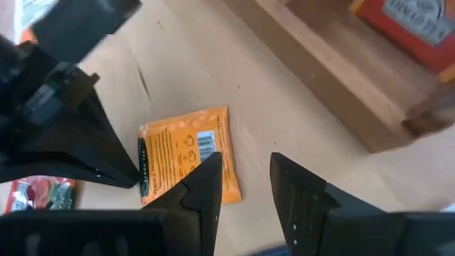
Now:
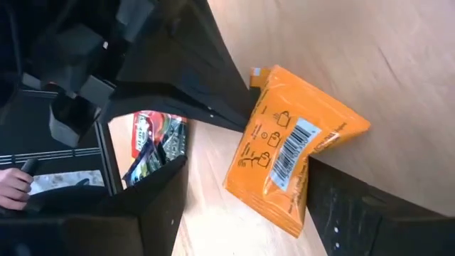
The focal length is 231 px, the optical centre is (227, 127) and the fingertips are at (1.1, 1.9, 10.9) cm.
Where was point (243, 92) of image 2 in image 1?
[125, 156]
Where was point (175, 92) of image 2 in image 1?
[67, 158]
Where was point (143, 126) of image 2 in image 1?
[21, 195]
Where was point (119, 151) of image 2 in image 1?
out of view
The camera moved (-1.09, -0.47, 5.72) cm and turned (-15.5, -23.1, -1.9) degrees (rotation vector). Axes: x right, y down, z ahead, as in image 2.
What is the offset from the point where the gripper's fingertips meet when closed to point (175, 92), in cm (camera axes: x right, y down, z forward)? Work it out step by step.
Same point in image 1: (67, 158)
Lens distortion: small
Corrected for the turn = (67, 158) rotated by (15.5, 23.1, 1.9) degrees = (180, 91)
Shift in x = 180 - 175 = 5 px, too small to triangulate
Depth ≈ 11.1 cm
Right of the camera = (x - centre x) * depth / focal length = (175 - 227) * 11.1 / 231 = -2.5 cm
Down from the camera = (y - centre y) * depth / focal length = (92 - 127) * 11.1 / 231 = -1.7 cm
Offset = (right, down, depth) - fingertips = (-2.5, -1.7, 11.1) - (1.1, 1.9, 10.9) = (-3.6, -3.6, 0.2) cm
Between the fingers? no
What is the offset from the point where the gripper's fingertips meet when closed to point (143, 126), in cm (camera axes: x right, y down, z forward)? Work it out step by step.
Same point in image 1: (21, 195)
Lens distortion: small, but there's too little parallax to triangulate reliably
Depth ≈ 21.0 cm
Right of the camera = (x - centre x) * depth / focal length = (143 - 227) * 21.0 / 231 = -7.6 cm
Down from the camera = (y - centre y) * depth / focal length = (126 - 127) * 21.0 / 231 = -0.1 cm
Offset = (right, down, depth) - fingertips = (-7.6, -0.1, 21.0) - (1.1, 1.9, 10.9) = (-8.7, -2.0, 10.1) cm
Between the fingers? no
